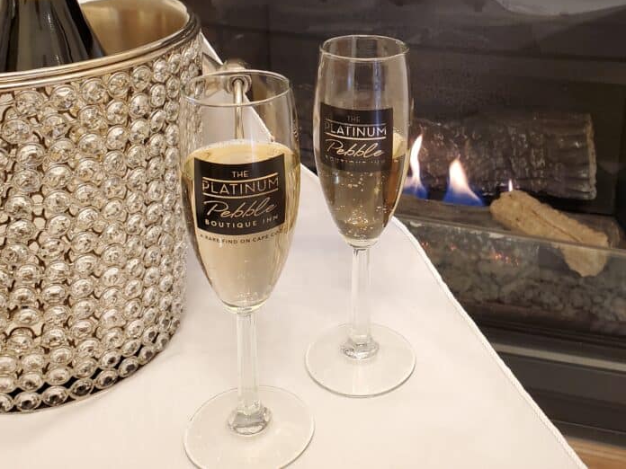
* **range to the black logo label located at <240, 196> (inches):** 21.2
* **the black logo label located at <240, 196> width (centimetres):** 4.2
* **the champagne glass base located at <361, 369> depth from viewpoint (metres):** 0.643
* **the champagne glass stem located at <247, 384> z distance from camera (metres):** 0.601
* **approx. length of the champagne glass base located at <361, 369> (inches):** 2.4
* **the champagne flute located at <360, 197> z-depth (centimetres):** 62.1
